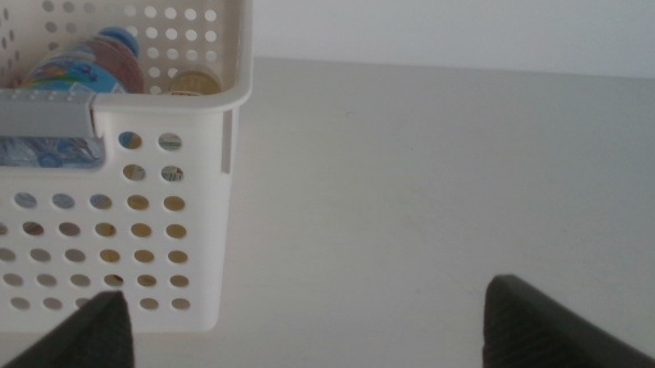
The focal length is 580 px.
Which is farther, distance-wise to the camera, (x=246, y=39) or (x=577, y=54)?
(x=577, y=54)

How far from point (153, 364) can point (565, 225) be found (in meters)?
0.298

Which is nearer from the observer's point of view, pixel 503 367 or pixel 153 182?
pixel 503 367

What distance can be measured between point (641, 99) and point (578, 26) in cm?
10.1

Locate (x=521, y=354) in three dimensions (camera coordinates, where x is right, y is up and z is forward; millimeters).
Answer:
(34, -30, 105)

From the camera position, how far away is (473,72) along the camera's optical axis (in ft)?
2.158

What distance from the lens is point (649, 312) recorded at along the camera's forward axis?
0.359 meters

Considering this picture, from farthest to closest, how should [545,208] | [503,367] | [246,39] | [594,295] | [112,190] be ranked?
[545,208] → [594,295] → [246,39] → [112,190] → [503,367]

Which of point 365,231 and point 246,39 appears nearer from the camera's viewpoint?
point 246,39

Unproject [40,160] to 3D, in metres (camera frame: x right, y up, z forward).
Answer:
(-0.133, 0.011, 0.263)

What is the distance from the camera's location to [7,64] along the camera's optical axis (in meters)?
0.426

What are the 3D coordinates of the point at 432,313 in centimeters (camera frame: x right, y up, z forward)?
(6.0, -7.4, 33.9)

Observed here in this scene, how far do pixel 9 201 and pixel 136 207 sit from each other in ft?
0.173

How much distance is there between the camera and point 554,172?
488mm

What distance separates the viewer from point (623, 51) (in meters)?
0.662

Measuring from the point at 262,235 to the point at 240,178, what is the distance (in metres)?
0.069

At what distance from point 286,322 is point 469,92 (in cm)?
37.5

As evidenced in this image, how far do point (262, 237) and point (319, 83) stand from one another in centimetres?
25.7

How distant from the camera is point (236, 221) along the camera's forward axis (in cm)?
39.2

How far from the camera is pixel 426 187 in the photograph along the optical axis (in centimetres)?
45.0

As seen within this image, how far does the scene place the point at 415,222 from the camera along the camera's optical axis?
1.349 ft

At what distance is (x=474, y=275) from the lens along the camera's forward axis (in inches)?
14.60

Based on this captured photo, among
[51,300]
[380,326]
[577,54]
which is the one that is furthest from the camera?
[577,54]
